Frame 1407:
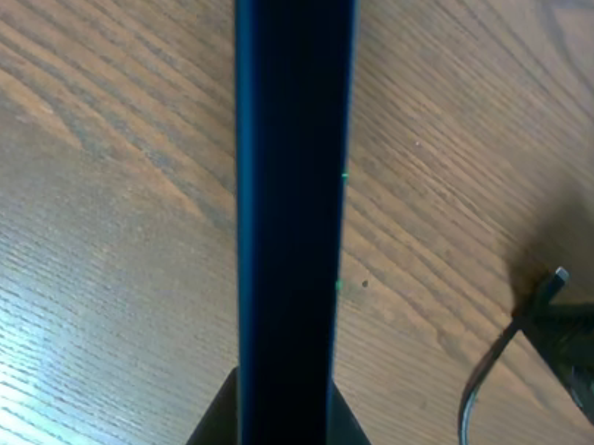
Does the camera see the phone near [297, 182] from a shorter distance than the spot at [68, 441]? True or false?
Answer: True.
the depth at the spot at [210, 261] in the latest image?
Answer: About 26.2cm.
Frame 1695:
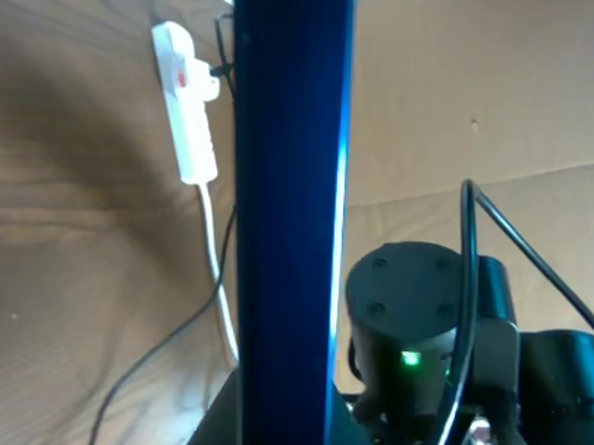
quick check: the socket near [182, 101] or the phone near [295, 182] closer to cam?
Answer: The phone.
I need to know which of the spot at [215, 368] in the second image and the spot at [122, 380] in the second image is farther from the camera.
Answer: The spot at [215, 368] in the second image.
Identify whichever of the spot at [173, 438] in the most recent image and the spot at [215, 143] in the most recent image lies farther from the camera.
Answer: The spot at [215, 143] in the most recent image.
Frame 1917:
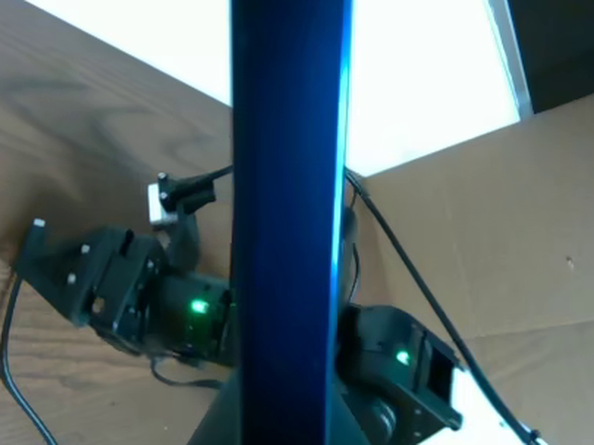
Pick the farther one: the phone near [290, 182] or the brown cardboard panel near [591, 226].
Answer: The brown cardboard panel.
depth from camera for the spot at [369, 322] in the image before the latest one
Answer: About 19.6cm.
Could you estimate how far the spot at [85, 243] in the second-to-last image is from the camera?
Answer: About 43.9cm.
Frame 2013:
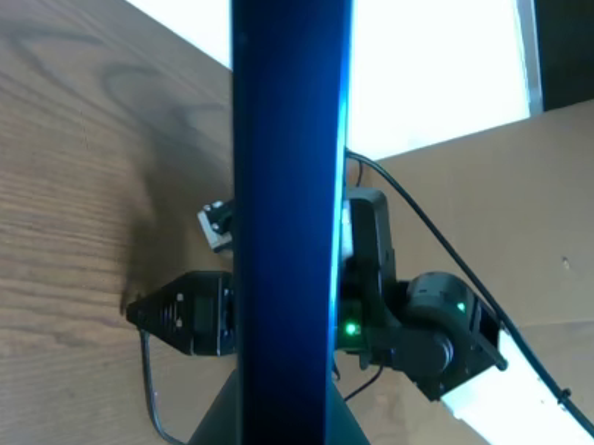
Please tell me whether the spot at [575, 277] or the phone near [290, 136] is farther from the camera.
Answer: The spot at [575, 277].
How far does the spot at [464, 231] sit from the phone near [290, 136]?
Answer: About 104.2cm.
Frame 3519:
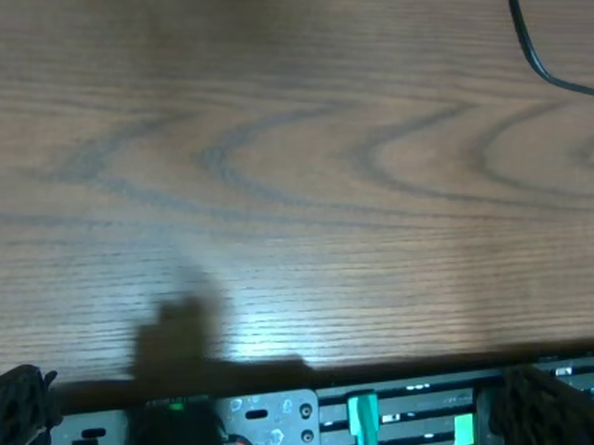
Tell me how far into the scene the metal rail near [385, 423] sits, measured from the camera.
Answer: About 36.2cm.
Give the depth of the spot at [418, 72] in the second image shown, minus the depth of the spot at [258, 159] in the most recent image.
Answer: 57.5cm.
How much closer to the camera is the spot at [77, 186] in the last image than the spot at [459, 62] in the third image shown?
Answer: 46.1cm.
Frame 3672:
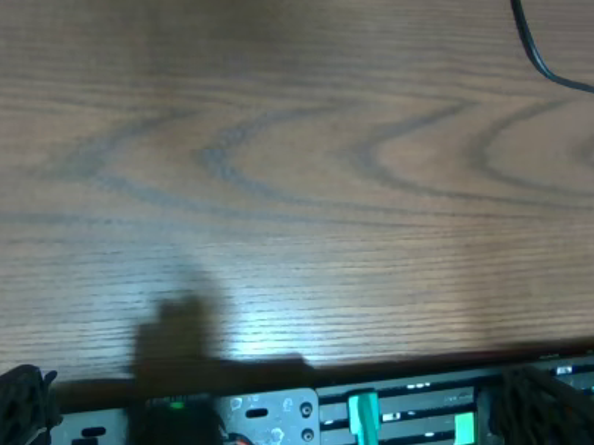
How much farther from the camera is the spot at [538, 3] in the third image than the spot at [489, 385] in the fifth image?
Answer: 40.1cm.
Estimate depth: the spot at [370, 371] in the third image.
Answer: About 26.1cm.
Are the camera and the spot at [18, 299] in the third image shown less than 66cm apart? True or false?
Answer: True.
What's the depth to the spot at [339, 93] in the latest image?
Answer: About 35.8cm.
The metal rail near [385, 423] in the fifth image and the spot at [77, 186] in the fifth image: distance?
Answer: About 28.5cm.
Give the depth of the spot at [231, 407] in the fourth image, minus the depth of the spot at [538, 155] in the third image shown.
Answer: -89.3cm.
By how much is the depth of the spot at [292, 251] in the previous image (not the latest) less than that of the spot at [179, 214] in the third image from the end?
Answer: 15.2cm.
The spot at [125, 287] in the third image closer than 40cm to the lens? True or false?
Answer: True.
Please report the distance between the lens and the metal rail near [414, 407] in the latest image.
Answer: About 36.5cm.
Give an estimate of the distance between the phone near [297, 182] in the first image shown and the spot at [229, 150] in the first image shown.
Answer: About 21.8cm.
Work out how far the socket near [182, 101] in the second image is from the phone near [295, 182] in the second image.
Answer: About 58.2cm.
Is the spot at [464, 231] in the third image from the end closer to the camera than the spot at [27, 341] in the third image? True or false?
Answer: False.
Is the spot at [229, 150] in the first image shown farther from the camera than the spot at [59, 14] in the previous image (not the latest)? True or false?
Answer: False.
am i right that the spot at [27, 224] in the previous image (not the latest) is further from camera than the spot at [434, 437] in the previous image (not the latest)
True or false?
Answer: False.
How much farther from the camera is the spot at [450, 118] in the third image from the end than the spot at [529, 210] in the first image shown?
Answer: 65.3cm.
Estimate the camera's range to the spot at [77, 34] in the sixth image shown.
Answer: About 31.9cm.
